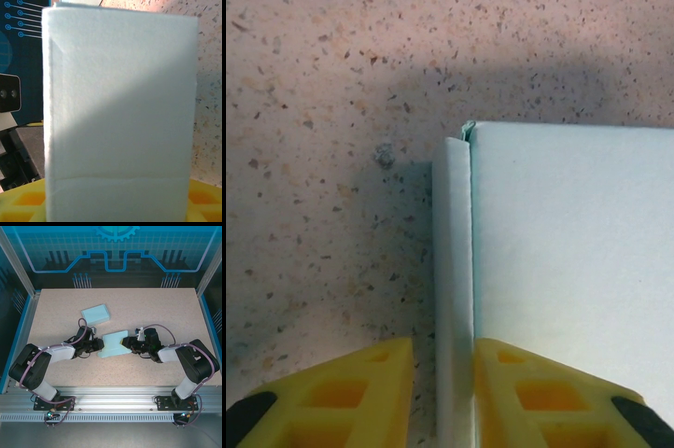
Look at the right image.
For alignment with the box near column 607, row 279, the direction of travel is right.
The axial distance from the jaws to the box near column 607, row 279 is 28 millimeters.
